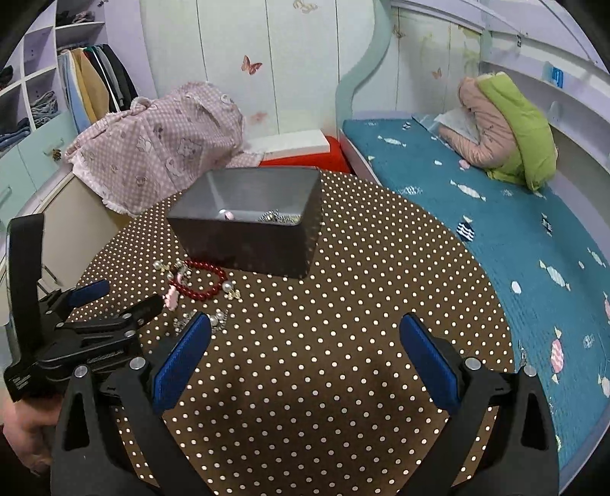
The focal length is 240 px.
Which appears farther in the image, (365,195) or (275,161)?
(275,161)

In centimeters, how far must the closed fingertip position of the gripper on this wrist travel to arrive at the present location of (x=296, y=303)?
7.8

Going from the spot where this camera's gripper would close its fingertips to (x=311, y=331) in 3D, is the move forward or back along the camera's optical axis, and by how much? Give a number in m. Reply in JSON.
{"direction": "forward", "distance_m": 0.056}

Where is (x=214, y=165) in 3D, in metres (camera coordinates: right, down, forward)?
(-0.444, -0.411, 1.048)

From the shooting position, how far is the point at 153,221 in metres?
0.319

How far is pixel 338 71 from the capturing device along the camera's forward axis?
111.6cm

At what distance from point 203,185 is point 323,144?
1.085m

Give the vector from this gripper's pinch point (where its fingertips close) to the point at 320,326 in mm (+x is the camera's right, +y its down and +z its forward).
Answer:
(12, 28, 59)

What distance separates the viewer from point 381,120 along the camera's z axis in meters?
1.313

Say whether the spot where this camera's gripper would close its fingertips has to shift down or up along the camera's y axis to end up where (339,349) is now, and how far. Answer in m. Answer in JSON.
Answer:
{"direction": "down", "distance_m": 0.043}

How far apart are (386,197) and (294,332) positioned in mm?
216

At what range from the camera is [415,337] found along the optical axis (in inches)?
3.51

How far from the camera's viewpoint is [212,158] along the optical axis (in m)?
0.998

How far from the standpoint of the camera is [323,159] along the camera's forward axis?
119.8 cm

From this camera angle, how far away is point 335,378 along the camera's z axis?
15.6cm

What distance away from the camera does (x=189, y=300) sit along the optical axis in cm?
21.5

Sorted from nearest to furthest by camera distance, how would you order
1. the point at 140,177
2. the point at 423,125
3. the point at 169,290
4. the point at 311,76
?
the point at 169,290, the point at 140,177, the point at 311,76, the point at 423,125

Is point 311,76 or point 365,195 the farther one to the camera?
point 311,76

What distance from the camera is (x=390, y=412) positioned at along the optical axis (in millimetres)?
131

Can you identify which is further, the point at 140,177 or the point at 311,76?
the point at 311,76

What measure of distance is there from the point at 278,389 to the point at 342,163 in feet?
4.038

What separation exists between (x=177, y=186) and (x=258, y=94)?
0.841m

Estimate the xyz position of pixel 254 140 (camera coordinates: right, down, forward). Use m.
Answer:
(-0.311, -0.666, 1.330)

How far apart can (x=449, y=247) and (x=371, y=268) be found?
10.0cm

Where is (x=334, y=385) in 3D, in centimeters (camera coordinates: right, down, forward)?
(2.2, 10.1, 15.2)

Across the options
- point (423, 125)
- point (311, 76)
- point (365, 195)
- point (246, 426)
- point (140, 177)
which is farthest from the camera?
point (423, 125)

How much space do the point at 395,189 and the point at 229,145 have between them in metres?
0.816
